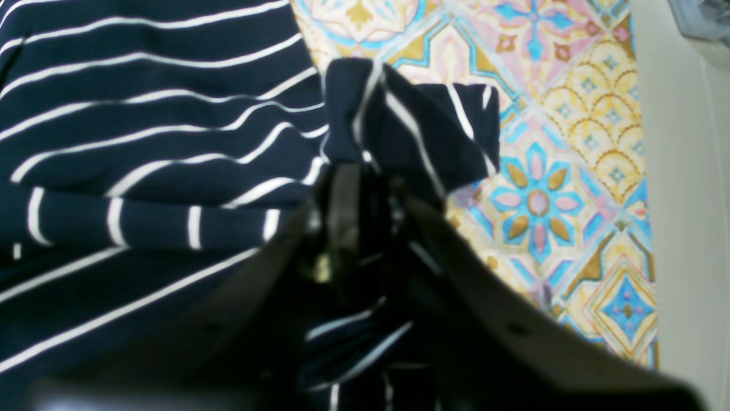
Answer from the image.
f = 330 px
I need to know which is nearer the camera, the spot at pixel <113, 167> or the spot at pixel <726, 302>. Answer: the spot at pixel <113, 167>
Is it the spot at <688, 202> or the T-shirt at <131, 142> that's farther from the camera? Answer: the spot at <688, 202>
Straight-line distance, the T-shirt at <131, 142> to the spot at pixel <39, 347>? Say it as you would aloud. Answer: four inches
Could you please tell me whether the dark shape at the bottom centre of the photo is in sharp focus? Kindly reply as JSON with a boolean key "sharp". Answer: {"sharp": false}
Depth to the spot at pixel <39, 347>, please. Say it as you would aloud. Answer: five inches
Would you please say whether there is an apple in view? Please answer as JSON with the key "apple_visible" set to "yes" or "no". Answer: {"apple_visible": "no"}
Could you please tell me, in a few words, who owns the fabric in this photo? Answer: Sorry, the photo can't show that.
